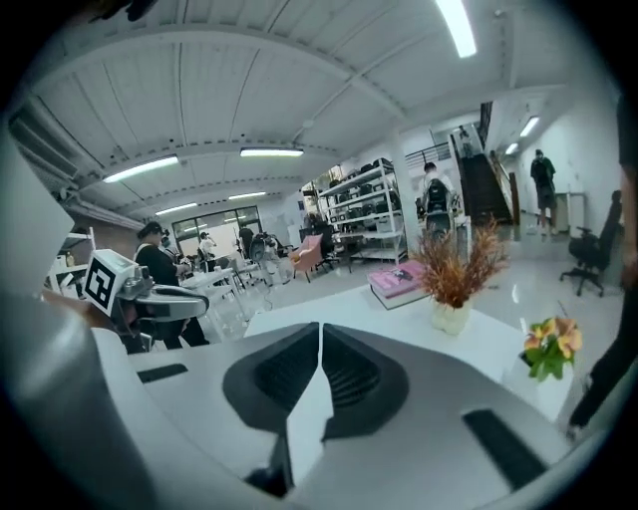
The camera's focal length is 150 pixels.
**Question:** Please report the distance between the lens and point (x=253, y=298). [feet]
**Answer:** Approximately 8.6 ft.

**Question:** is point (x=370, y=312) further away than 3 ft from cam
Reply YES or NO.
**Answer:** NO

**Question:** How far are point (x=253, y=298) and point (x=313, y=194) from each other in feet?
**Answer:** Somewhere around 11.1 ft.

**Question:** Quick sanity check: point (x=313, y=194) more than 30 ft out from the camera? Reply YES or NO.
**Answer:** NO

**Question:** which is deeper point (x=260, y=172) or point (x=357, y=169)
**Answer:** My answer is point (x=260, y=172).

